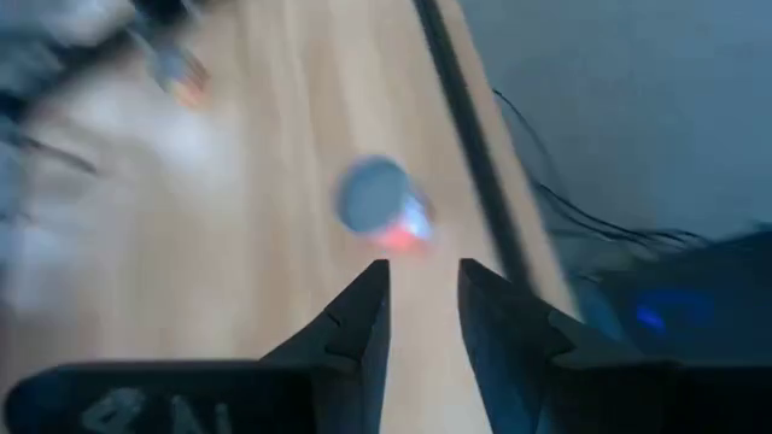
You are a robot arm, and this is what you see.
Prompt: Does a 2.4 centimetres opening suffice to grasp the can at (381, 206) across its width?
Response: No.

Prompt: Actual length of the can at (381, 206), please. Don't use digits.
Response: Nine centimetres.

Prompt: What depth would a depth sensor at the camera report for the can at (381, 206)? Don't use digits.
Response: Thirty centimetres.

